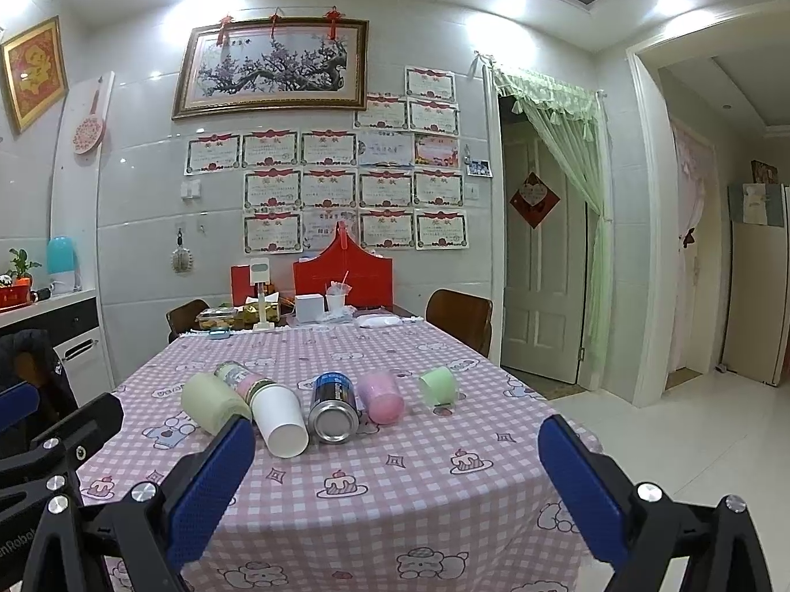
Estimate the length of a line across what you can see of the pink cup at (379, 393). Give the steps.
Actual span ≈ 8.2 cm
Endpoints: (370, 373), (392, 423)
Span in pixels = √((392 − 370)² + (423 − 373)²) = 55 px
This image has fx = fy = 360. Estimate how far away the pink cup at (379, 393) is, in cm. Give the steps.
Depth = focal length × actual span / span in pixels = 360 × 8.2 / 55 = 53.7 cm
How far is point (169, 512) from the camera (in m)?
0.064
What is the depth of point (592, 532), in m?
0.073
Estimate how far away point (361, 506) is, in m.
0.325
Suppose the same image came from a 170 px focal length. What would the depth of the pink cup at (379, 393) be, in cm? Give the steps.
Depth = focal length × actual span / span in pixels = 170 × 8.2 / 55 = 25.3 cm
